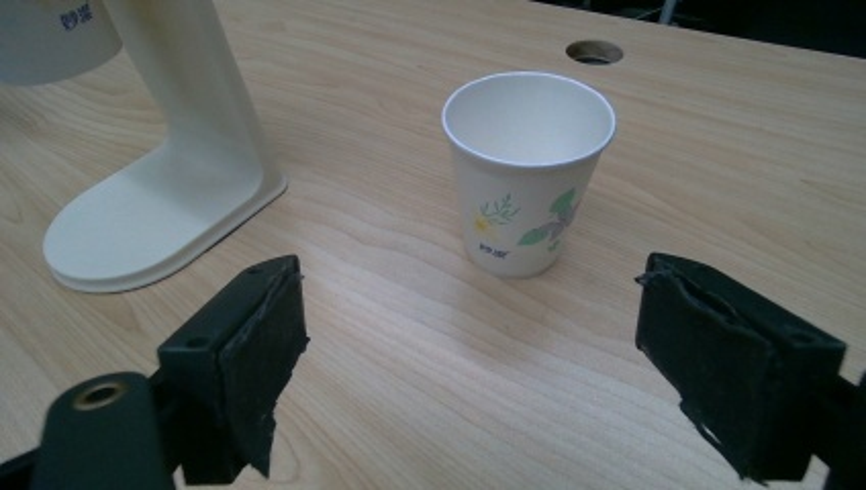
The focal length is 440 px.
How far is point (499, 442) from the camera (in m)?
0.175
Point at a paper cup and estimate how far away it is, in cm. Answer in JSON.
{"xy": [530, 168], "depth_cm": 16.8}
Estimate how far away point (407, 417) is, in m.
0.183
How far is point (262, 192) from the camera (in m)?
0.270
